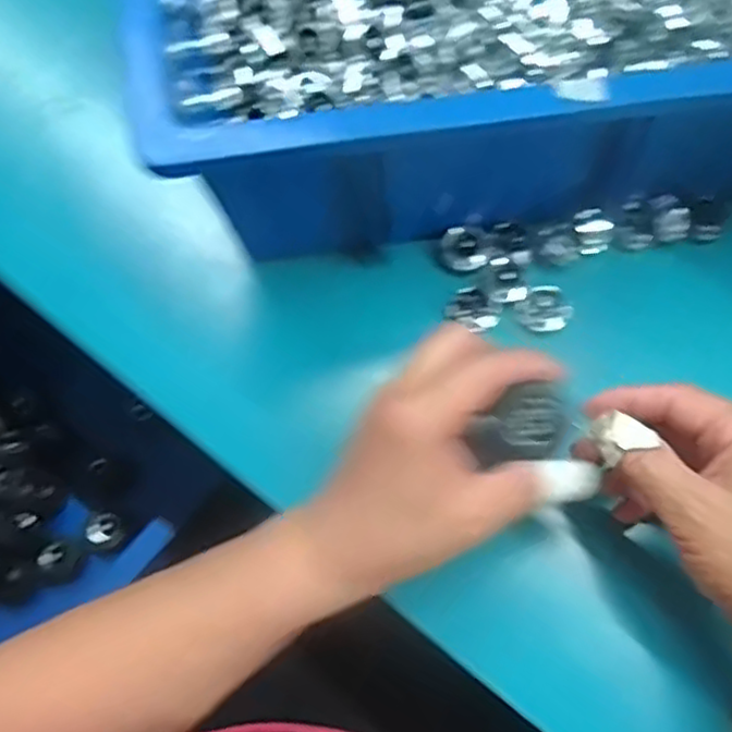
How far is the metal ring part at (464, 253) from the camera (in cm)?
40.7
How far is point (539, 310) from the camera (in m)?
0.394
